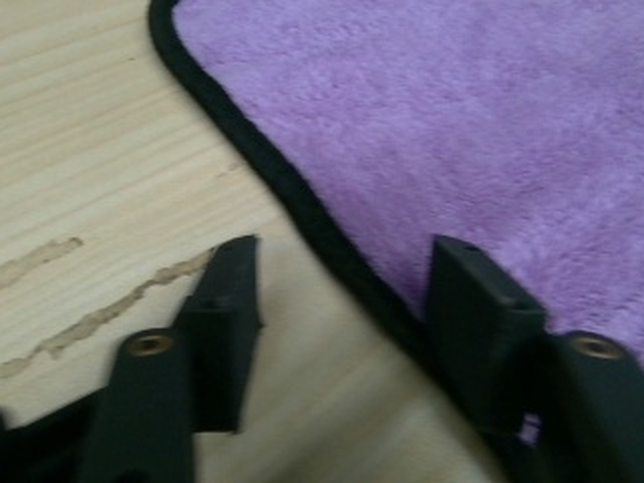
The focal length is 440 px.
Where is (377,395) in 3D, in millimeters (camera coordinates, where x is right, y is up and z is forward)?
(13, -37, 105)

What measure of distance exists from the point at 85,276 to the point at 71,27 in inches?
3.95

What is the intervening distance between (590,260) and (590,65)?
0.252ft

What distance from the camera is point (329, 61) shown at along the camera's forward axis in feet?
0.498

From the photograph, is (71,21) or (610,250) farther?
(71,21)

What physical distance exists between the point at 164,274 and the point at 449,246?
0.074m

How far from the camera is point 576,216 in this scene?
0.129 metres

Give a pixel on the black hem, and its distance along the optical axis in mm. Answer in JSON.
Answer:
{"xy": [323, 226], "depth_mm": 123}

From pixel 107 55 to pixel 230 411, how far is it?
13.5cm

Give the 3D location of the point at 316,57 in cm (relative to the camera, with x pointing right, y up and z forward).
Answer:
(-0.2, 6.4, 15.2)

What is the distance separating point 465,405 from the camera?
0.105m

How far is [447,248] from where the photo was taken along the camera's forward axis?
8.9 centimetres

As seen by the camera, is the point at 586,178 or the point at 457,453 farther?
the point at 586,178

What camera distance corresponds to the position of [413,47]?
0.512 feet

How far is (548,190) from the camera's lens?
5.22 inches

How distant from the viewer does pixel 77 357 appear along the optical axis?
106 mm

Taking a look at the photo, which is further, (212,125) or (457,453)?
(212,125)

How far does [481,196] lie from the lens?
0.429 ft
